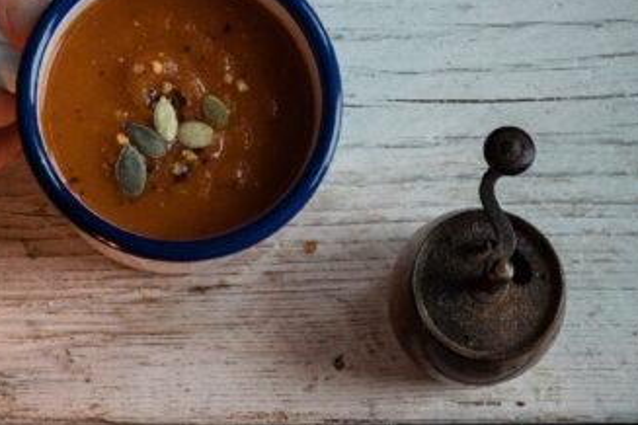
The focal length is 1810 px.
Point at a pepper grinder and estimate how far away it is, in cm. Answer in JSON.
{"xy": [480, 283], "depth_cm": 56.5}
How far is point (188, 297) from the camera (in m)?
0.597
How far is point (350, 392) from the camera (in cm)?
59.2
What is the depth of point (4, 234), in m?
0.601
